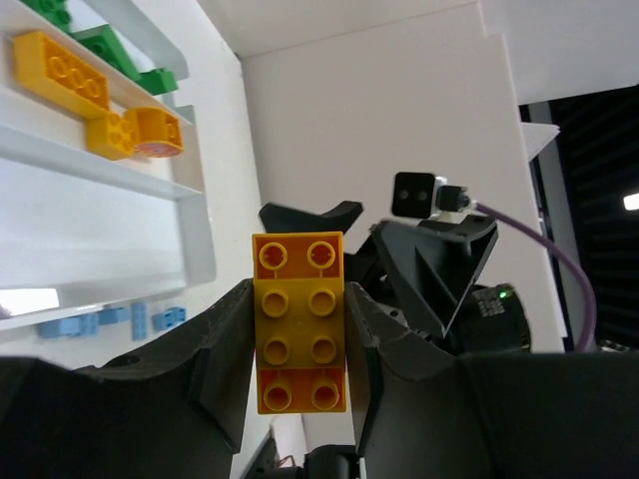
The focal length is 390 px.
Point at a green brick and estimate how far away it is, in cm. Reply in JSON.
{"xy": [101, 39], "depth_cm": 30.1}
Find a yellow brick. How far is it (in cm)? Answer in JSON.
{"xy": [50, 70], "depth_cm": 25.4}
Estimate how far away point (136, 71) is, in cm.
33.8
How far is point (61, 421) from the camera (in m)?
0.039
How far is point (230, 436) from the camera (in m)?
0.097
